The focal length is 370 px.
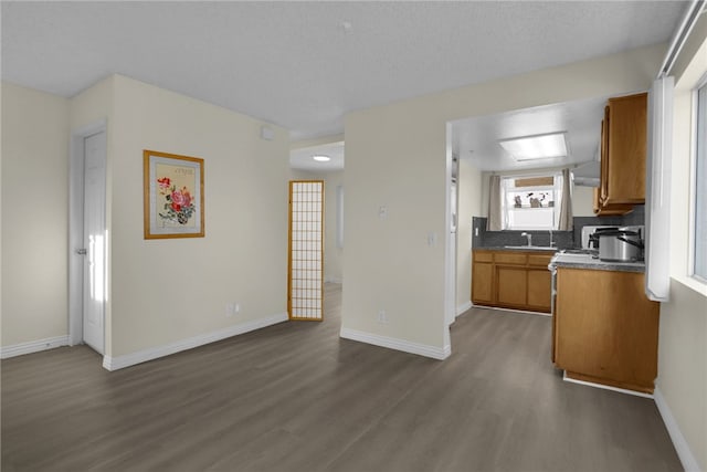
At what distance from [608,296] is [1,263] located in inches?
205

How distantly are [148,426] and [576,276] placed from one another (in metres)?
3.27

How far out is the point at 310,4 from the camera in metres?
2.14

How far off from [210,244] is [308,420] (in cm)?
230

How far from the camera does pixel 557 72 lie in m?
2.95

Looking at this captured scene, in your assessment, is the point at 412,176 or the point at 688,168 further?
the point at 412,176

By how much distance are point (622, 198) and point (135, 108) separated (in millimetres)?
4110

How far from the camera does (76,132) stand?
366 cm

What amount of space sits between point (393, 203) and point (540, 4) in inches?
82.8

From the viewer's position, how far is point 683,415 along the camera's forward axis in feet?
6.64

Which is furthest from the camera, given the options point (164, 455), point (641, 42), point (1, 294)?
point (1, 294)

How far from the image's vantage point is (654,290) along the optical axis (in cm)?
237

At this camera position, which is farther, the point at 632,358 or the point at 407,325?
the point at 407,325

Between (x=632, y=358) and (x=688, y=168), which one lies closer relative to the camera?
(x=688, y=168)

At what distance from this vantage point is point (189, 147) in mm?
3740

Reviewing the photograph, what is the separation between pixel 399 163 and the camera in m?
3.81

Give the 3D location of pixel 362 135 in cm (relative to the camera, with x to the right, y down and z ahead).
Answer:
(10, -111, 406)

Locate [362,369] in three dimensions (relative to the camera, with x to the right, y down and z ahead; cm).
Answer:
(8, 118, 325)

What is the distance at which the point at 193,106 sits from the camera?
3.77 m

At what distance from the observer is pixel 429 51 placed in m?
2.71

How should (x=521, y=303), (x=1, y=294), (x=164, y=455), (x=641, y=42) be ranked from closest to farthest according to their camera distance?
(x=164, y=455)
(x=641, y=42)
(x=1, y=294)
(x=521, y=303)

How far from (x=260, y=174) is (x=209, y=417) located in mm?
2878

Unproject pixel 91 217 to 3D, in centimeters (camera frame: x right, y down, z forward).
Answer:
(-266, -19, 374)
